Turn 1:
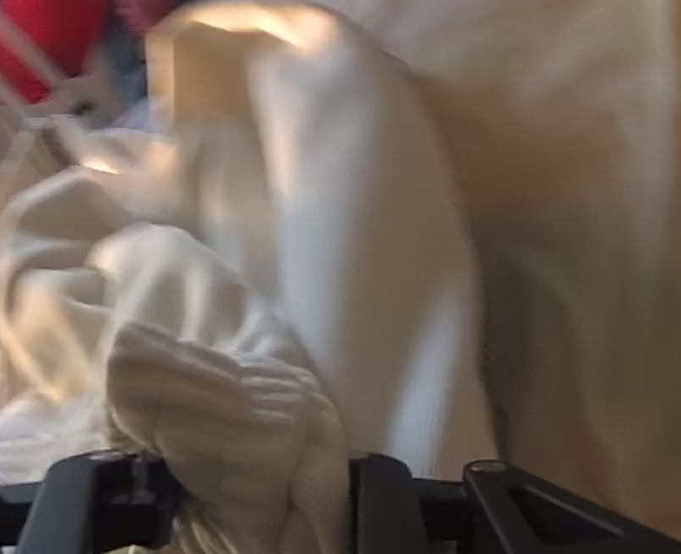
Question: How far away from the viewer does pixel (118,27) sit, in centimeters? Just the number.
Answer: 131.9

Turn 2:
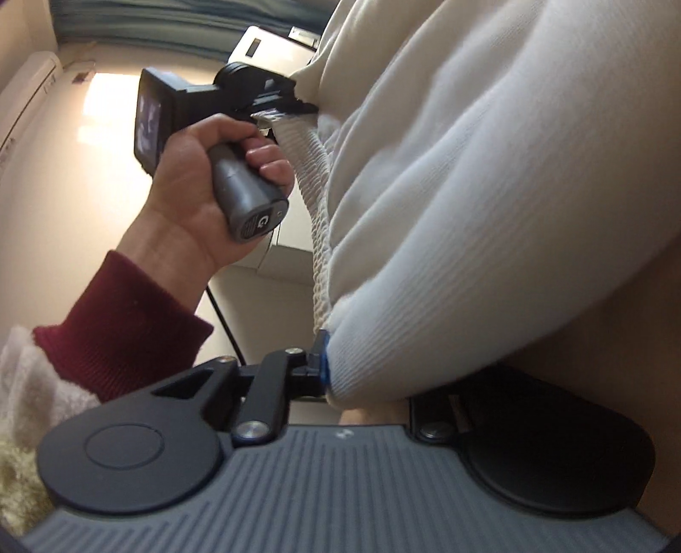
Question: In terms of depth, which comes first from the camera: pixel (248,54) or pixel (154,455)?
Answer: pixel (154,455)

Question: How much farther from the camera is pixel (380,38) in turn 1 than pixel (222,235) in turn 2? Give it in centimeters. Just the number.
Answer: 32.1

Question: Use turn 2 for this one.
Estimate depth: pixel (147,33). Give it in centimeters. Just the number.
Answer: 117.9

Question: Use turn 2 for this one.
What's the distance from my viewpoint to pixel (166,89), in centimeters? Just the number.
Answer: 18.1

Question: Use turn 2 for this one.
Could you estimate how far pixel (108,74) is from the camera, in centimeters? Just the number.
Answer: 121.6

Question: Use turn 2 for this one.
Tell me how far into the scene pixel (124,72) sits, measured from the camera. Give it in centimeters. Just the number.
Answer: 125.2

